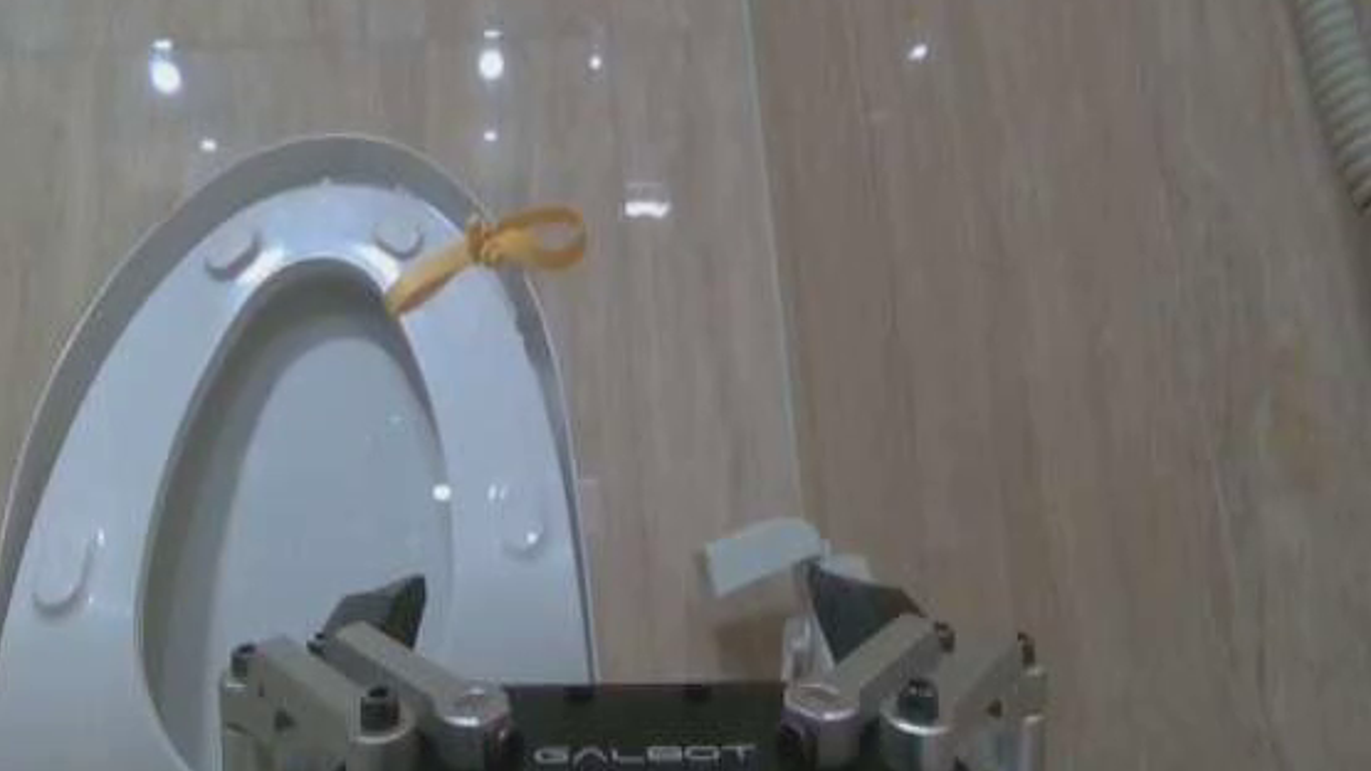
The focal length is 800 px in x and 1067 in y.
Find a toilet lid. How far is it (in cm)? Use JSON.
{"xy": [255, 446], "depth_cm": 59.8}
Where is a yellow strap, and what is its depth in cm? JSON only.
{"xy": [515, 240], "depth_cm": 60.4}
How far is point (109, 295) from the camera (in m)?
0.60
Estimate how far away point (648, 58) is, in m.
0.98
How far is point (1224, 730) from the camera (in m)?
0.36
